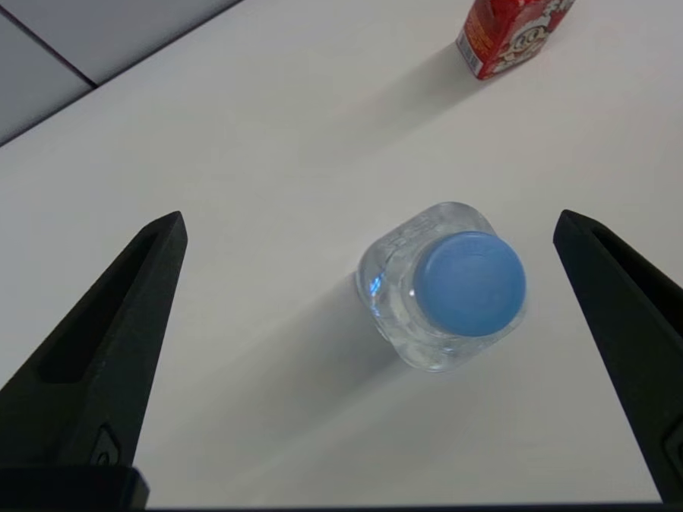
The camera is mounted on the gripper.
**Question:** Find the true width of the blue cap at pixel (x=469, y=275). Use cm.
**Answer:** roughly 3 cm

